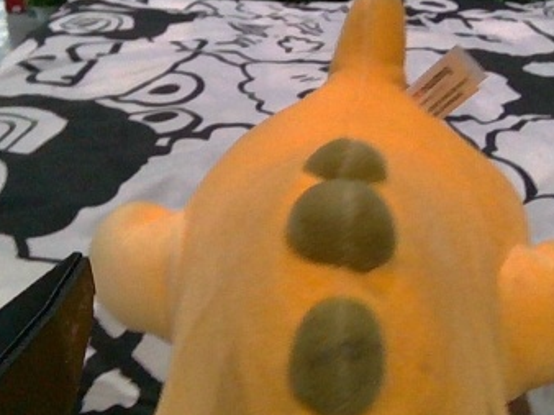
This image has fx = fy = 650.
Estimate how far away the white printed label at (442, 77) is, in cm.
30.3
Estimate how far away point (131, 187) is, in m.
0.453
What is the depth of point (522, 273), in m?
0.199
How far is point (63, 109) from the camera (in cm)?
63.1
